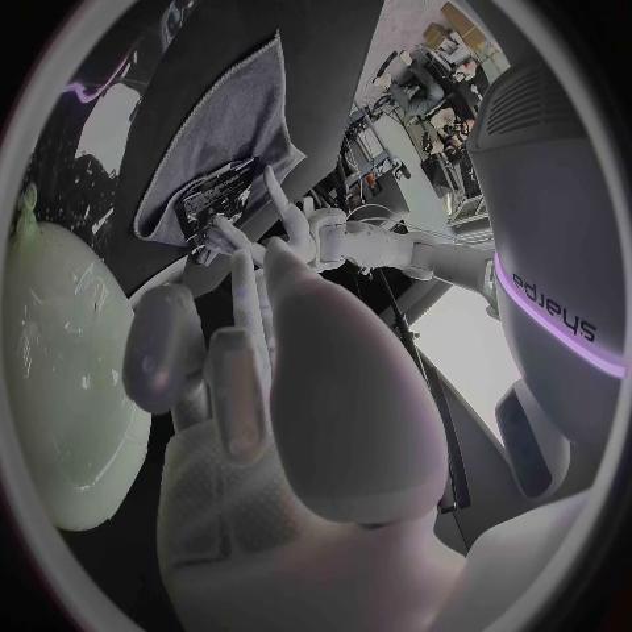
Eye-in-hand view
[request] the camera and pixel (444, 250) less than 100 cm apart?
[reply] Yes
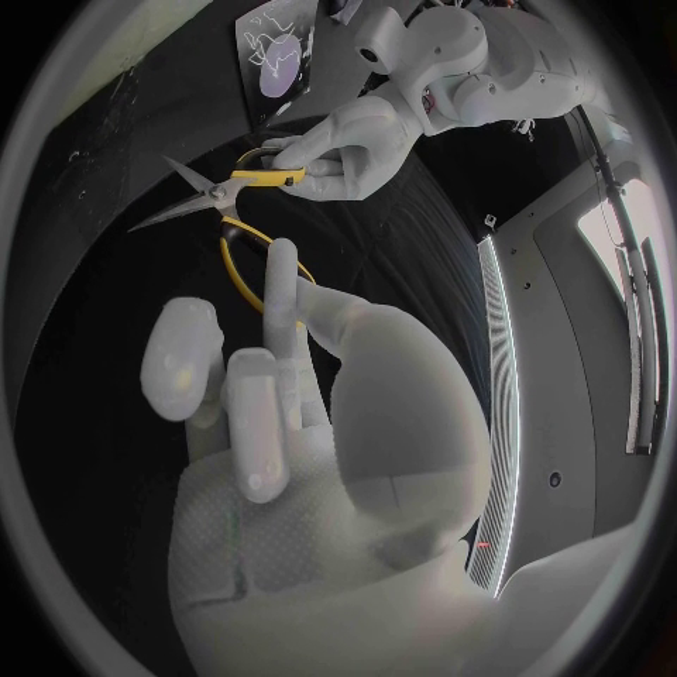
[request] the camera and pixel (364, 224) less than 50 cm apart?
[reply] No
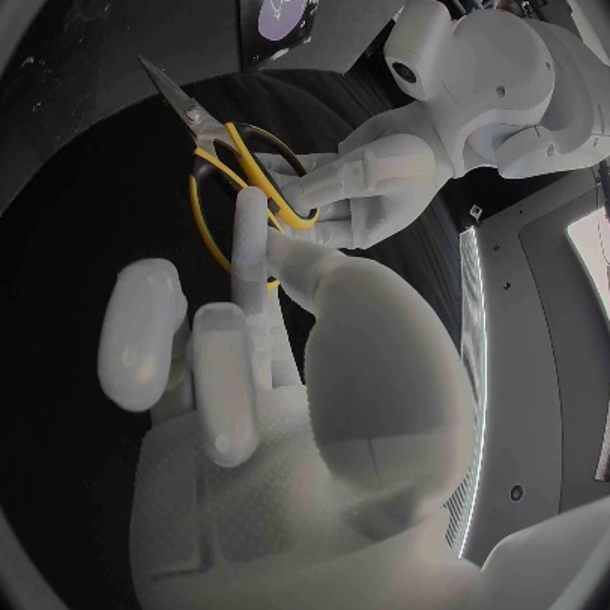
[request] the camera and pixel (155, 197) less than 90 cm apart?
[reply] Yes
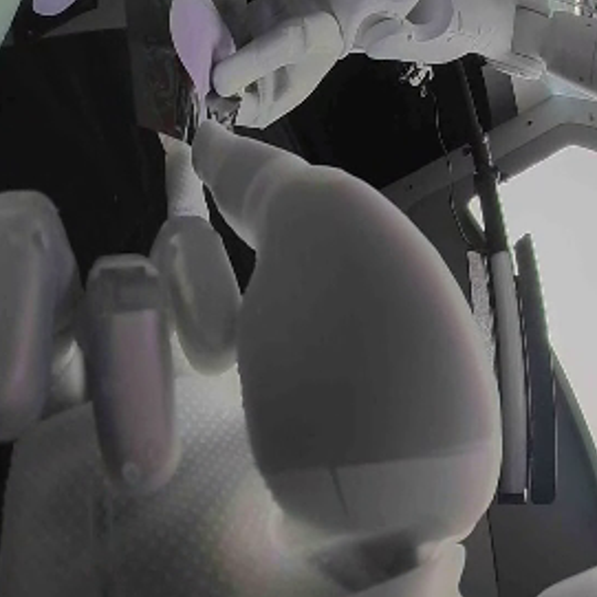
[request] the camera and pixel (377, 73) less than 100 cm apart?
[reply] No
